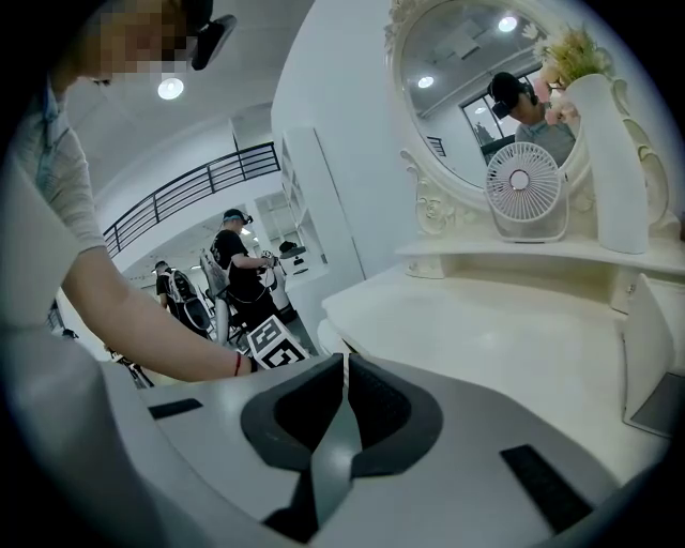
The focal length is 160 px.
viewer distance to the tabletop @ <483, 332>: 0.20 meters.
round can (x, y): Can't see any round can.
point <231, 140> distance from viewpoint: 2.70 meters.
